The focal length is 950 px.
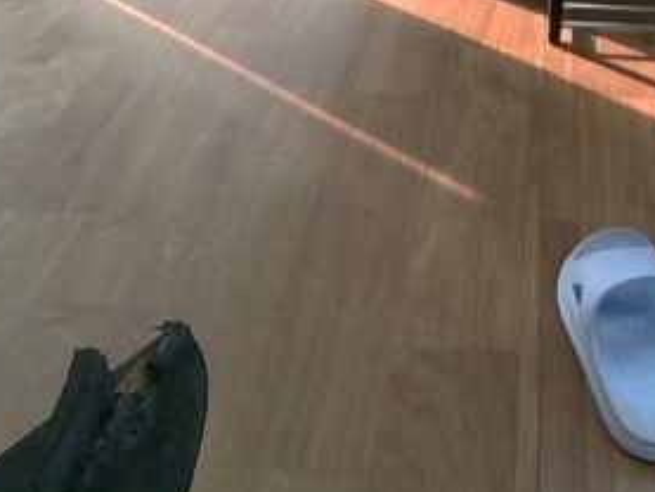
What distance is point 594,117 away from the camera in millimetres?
1034

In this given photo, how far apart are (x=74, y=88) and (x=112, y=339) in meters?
0.46

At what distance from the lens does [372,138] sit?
1040mm

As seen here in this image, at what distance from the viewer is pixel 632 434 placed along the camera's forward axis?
0.68 m

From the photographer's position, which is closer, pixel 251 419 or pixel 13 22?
pixel 251 419

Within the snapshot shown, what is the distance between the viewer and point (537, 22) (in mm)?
1235

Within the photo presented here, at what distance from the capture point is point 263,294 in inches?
33.78

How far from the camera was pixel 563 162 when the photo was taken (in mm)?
973

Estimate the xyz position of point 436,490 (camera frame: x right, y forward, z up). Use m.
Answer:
(0.079, 0.688, -0.174)

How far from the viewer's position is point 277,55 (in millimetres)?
1217

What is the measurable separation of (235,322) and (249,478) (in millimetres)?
161

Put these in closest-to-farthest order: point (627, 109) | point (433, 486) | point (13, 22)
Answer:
point (433, 486), point (627, 109), point (13, 22)

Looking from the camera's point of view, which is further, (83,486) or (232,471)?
(232,471)

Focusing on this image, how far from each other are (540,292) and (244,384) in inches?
10.33

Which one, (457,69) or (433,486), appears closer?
(433,486)

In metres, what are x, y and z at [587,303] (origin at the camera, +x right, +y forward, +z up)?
(0.212, 0.756, -0.048)

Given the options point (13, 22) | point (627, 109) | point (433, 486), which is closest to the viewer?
point (433, 486)

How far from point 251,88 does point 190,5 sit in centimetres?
26.5

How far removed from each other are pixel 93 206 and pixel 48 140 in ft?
0.52

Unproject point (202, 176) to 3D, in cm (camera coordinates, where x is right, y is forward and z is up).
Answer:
(-12.7, 101.7, 7.4)

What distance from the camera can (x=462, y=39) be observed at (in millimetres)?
1212

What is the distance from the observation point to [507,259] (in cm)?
86.2

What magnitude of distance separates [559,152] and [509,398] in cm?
34.4
